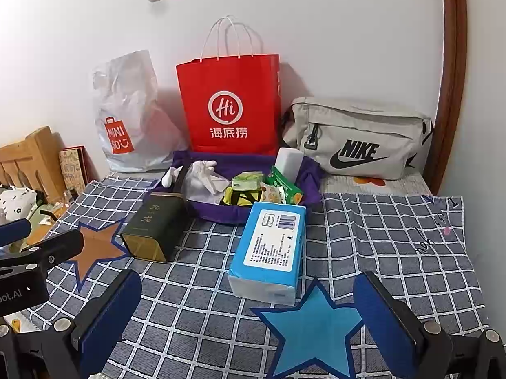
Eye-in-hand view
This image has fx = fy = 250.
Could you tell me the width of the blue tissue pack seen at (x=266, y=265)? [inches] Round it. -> 4 inches.
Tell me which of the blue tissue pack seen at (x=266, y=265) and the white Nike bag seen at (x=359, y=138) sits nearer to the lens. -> The blue tissue pack.
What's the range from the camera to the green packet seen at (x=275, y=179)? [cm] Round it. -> 52 centimeters.
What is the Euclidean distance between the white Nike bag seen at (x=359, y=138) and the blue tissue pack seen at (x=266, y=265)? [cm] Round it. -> 38 centimeters.
